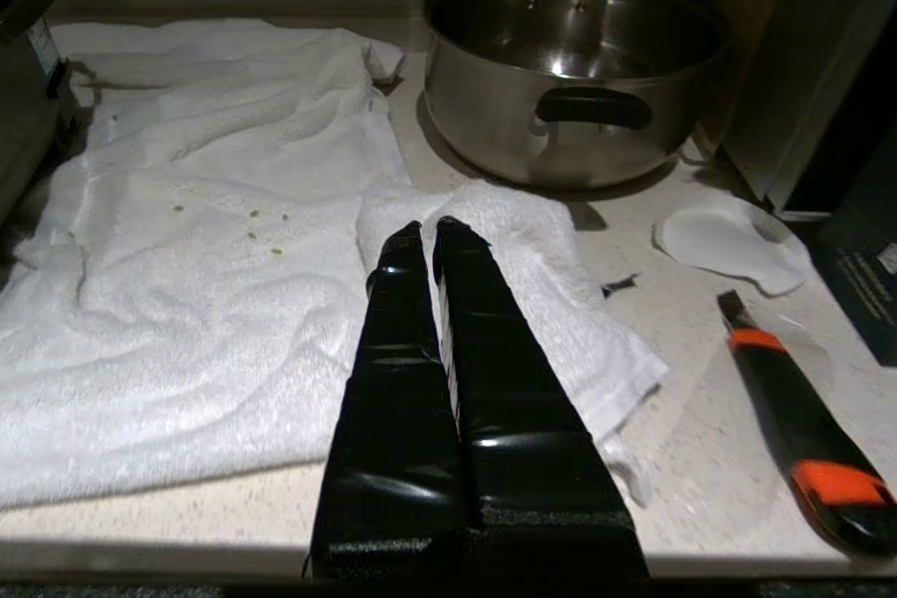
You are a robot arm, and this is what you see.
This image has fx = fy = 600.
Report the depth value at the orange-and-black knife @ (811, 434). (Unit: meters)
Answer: Roughly 0.332 meters
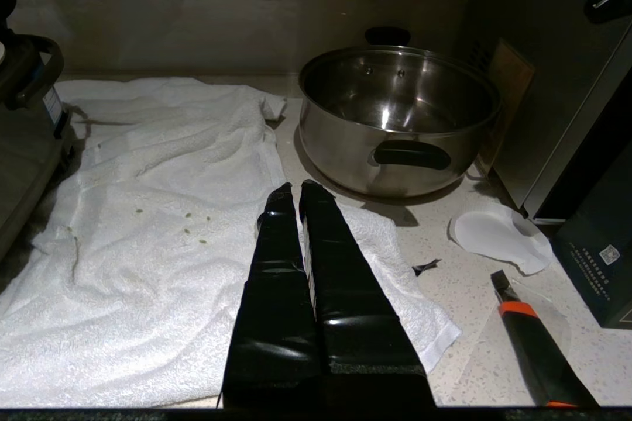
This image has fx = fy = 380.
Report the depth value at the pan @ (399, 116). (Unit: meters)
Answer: Roughly 0.583 meters
